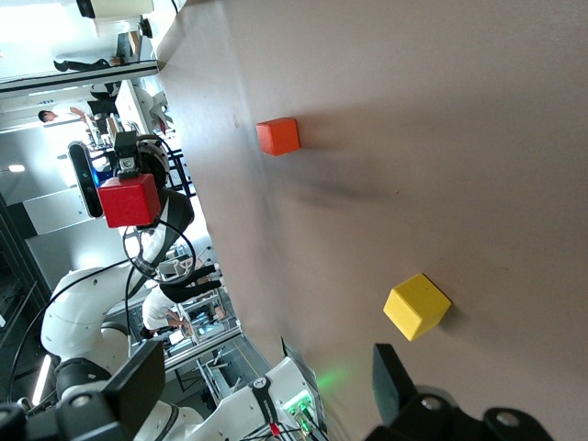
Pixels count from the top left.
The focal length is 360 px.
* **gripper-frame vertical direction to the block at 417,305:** down
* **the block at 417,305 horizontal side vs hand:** right
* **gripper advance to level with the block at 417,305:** 226 millimetres
